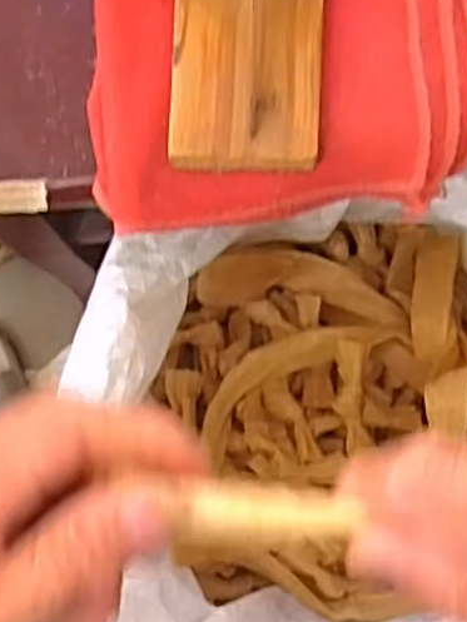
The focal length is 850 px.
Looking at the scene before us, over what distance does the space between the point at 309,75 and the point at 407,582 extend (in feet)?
0.707

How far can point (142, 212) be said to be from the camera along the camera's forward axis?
37.0 centimetres

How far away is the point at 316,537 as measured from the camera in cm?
23.0

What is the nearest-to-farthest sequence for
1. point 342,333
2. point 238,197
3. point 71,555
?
point 71,555
point 238,197
point 342,333

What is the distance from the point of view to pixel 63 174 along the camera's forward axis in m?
0.380

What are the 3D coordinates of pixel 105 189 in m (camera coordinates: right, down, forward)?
(-0.054, -0.050, 0.370)

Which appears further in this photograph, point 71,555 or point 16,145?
point 16,145

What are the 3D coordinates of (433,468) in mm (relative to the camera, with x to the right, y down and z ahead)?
(51, 40, 214)

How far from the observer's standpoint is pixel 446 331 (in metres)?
0.545

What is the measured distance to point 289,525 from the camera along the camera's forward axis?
9.09 inches

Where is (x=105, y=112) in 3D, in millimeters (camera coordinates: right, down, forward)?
(-53, -81, 369)

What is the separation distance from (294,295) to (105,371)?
20.6 cm

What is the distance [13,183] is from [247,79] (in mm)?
110

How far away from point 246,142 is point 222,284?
0.733 feet

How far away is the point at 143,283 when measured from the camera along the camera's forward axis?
0.433 m

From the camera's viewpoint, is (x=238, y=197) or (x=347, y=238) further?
(x=347, y=238)

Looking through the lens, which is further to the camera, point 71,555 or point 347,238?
point 347,238

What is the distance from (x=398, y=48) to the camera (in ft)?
1.236

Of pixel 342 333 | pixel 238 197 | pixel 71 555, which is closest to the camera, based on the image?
pixel 71 555

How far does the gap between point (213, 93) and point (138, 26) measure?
0.152 feet

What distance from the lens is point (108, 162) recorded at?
1.208 ft

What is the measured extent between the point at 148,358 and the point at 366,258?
238 millimetres

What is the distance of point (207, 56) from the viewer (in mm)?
361
